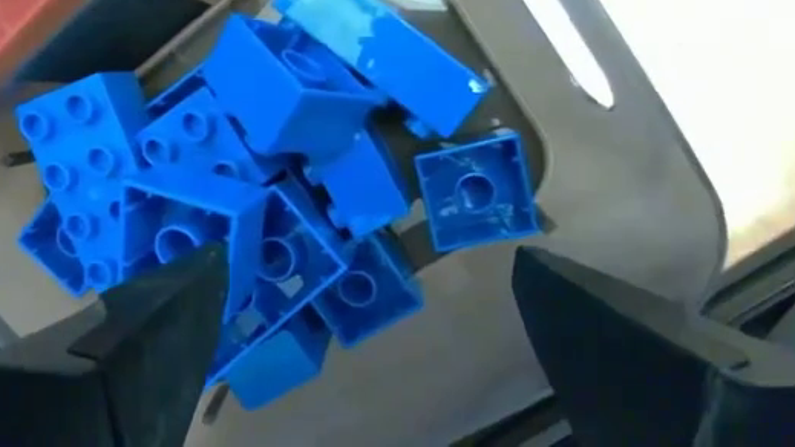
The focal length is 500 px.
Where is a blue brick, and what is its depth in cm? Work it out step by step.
Location: (360, 178)
Edges: (341, 153), (382, 225)
Size in pixels = √((382 − 341)² + (225 − 153)²) = 83 px
Real size ≈ 2.5 cm
Depth = focal length × real size ÷ size in pixels = 500 × 2.5 ÷ 83 = 15.1 cm
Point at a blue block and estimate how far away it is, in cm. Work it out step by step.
Location: (475, 185)
Edges: (424, 204), (528, 180)
Size in pixels = √((528 − 424)² + (204 − 180)²) = 107 px
Real size ≈ 3.2 cm
Depth = focal length × real size ÷ size in pixels = 500 × 3.2 ÷ 107 = 15.0 cm
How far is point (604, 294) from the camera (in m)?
0.081
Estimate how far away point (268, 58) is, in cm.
12.3
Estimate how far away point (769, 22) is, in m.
0.154
